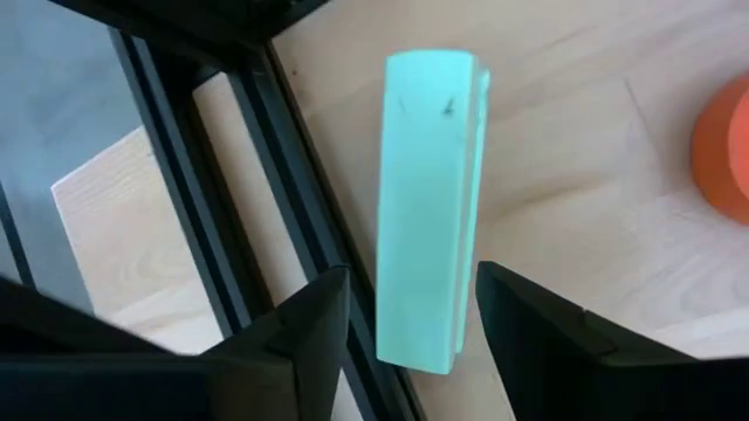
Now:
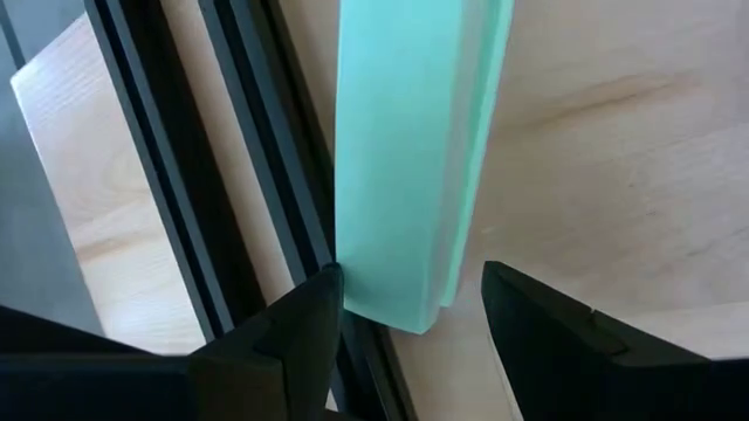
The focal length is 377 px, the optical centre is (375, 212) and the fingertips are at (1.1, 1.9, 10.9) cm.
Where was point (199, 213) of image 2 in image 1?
[237, 276]
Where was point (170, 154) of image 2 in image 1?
[214, 231]
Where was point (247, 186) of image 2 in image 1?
[283, 255]
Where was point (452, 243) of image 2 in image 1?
[461, 285]
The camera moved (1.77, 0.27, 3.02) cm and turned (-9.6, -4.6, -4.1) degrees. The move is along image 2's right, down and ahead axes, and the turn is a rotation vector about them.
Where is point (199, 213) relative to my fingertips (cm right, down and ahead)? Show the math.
In image 1: (237, 276)
Lens distortion: small
Without the rotation = (237, 276) rotated by (9.6, 4.6, 4.1) degrees = (270, 203)
Parallax in x = 270 - 199 = 71 px
Pixels from centre = 270 - 375 = -105 px
Depth = (focal length · move right - pixels from centre · move ahead) / parallax = (377 · 1.77 - (-105) · 3.02) / 71 = (667.29 - (-317.1)) / 71 = 984.39 / 71 = 13.9 cm
Right of the camera = (x - centre x) · depth / focal length = (199 - 375) · 13.9 / 377 = -6.5 cm
Down from the camera = (y - centre y) · depth / focal length = (213 - 212) · 13.9 / 377 = 0.0 cm
From the fingertips = (right, down, depth) - fingertips = (-6.5, 0.0, 13.9) - (1.1, 1.9, 10.9) = (-7.6, -1.9, 3.0) cm
Between the fingers? no
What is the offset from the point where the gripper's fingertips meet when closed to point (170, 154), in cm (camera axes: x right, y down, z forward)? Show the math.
In image 1: (214, 231)
Lens distortion: small
Without the rotation = (214, 231) rotated by (9.6, 4.6, 4.1) degrees = (249, 158)
Parallax in x = 249 - 170 = 79 px
Pixels from centre = 249 - 375 = -126 px
Depth = (focal length · move right - pixels from centre · move ahead) / parallax = (377 · 1.77 - (-126) · 3.02) / 79 = (667.29 - (-380.52)) / 79 = 1047.81 / 79 = 13.3 cm
Right of the camera = (x - centre x) · depth / focal length = (170 - 375) · 13.3 / 377 = -7.2 cm
Down from the camera = (y - centre y) · depth / focal length = (154 - 212) · 13.3 / 377 = -2.0 cm
From the fingertips = (right, down, depth) - fingertips = (-7.2, -2.0, 13.3) - (1.1, 1.9, 10.9) = (-8.3, -3.9, 2.4) cm
Between the fingers? no
